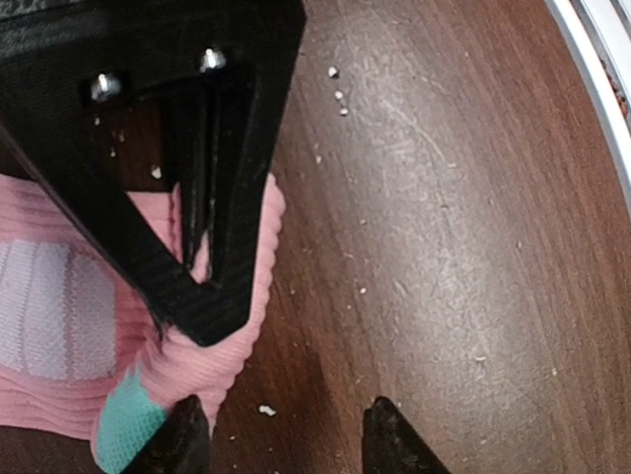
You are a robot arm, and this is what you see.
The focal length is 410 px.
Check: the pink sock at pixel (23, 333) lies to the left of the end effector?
Yep.

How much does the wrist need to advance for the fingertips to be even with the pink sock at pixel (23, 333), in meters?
Approx. 0.014 meters.

